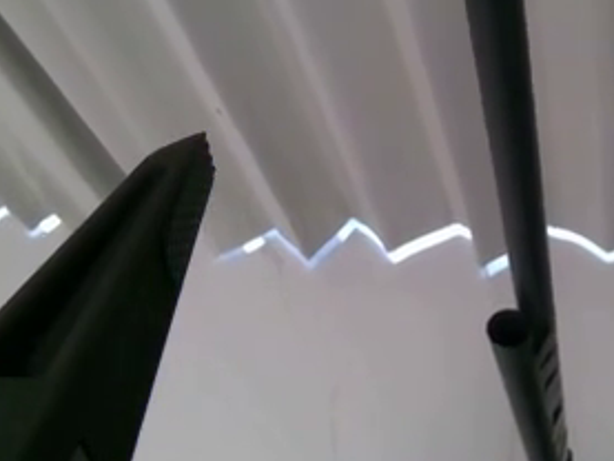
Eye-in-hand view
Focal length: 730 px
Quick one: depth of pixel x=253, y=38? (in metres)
It's roughly 1.13 m from the lens.
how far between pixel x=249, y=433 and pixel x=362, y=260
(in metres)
I'd say 0.37 m.
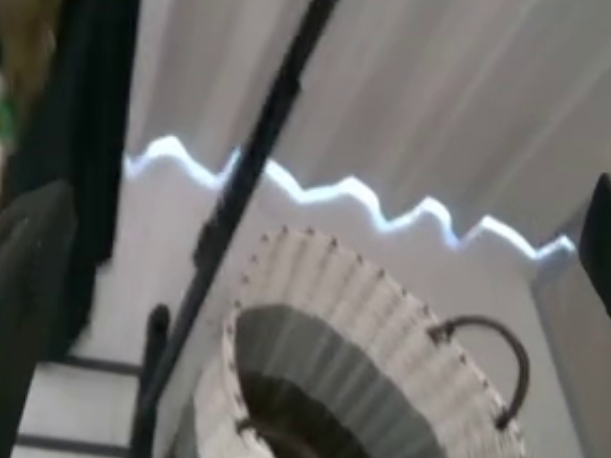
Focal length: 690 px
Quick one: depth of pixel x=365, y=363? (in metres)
It's roughly 1.02 m from the lens.
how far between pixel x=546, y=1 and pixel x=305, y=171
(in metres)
I'd say 0.59 m.
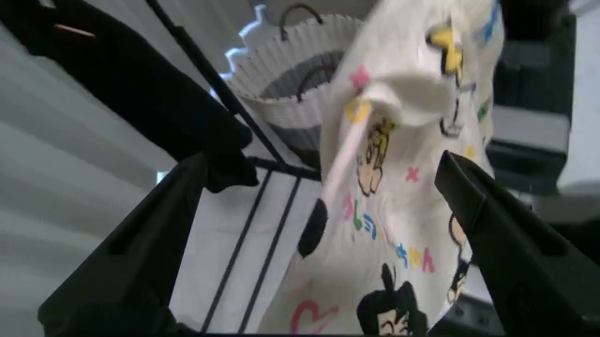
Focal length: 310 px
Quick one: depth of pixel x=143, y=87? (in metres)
It's roughly 0.61 m from the lens.
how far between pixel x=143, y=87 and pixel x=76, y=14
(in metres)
I'd say 0.16 m.
